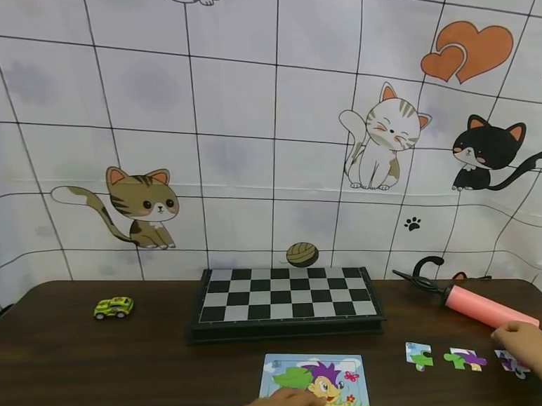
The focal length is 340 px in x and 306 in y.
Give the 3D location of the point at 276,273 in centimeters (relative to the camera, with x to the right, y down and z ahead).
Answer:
(1.1, 15.0, 65.5)

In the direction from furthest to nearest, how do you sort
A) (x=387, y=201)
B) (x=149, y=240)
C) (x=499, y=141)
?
(x=149, y=240), (x=387, y=201), (x=499, y=141)

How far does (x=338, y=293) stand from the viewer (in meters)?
0.593

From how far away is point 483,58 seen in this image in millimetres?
449

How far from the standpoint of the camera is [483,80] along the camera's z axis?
0.466 m

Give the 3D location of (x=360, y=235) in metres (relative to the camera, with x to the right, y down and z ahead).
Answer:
(0.172, 0.069, 0.635)

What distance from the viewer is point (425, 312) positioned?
586 mm

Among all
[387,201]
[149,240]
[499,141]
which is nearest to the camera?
[499,141]

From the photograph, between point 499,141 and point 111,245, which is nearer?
point 499,141

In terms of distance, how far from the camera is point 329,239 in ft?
2.105

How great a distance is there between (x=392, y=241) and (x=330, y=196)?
0.173m

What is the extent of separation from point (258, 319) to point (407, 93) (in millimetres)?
467

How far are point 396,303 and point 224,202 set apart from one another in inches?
14.99

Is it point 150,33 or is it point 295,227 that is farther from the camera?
point 295,227

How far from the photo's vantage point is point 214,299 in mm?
589

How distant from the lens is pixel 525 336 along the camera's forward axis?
41.8cm

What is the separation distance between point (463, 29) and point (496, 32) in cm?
4.7

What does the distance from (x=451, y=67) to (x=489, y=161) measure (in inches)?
7.51

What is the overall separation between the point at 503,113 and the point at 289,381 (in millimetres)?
551

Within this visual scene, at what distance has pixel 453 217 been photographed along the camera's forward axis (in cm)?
61.4

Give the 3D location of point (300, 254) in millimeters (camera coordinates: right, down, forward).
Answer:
(58, 112, 659)

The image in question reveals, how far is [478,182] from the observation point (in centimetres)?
57.2

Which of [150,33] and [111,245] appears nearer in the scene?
[150,33]
